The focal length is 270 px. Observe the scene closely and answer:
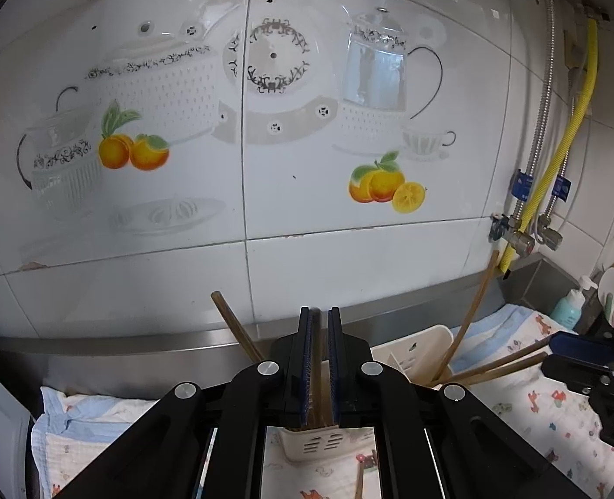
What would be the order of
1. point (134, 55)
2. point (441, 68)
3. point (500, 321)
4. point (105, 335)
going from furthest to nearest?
point (500, 321) > point (105, 335) > point (441, 68) > point (134, 55)

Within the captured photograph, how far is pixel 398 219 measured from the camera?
0.290 metres

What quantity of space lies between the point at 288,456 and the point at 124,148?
13.45 inches

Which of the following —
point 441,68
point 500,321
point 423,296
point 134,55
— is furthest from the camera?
point 500,321

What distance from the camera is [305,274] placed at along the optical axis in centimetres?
29.0

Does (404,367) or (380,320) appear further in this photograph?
(380,320)

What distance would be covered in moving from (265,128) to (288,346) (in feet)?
0.564

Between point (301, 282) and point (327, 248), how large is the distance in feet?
0.158

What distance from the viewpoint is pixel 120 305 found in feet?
0.779

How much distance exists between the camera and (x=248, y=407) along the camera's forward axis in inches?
2.43

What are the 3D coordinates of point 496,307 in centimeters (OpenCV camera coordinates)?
(41.2, 12.8, 46.9)

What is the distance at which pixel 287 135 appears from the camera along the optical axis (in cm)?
20.9

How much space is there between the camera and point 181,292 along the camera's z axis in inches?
10.01

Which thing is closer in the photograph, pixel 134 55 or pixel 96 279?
pixel 134 55

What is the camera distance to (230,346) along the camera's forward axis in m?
0.273

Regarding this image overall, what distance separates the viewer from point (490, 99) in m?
0.238

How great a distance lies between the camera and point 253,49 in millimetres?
162

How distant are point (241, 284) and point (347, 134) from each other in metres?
0.180

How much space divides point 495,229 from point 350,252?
0.260 metres

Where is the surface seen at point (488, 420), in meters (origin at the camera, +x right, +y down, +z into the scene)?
(0.047, 0.046, 0.047)

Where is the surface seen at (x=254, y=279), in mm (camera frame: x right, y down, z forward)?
(-54, 31, 274)

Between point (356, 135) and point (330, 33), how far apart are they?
0.098 metres

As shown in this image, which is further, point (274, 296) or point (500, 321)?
point (500, 321)
